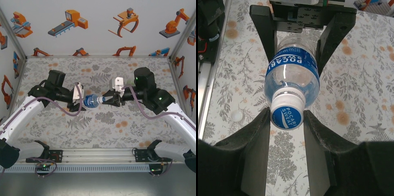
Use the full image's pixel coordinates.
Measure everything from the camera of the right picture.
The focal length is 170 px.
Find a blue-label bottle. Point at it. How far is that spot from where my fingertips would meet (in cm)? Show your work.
Where the fingertips would meet: pixel (287, 113), depth ≈ 14.9 cm
Blue-label bottle: pixel (293, 73), depth ≈ 16.8 cm
Ahead = object depth − fingertip depth = 16.8 − 14.9 = 1.9 cm
Right of the fingertips ≈ 0.6 cm
Down from the fingertips ≈ -3.7 cm
Total distance = √(ahead² + right² + down²) = √(1.9² + 0.6² + (-3.7)²) = 4.2 cm
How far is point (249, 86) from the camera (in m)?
0.49
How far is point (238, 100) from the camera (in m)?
0.46
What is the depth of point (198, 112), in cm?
43.0
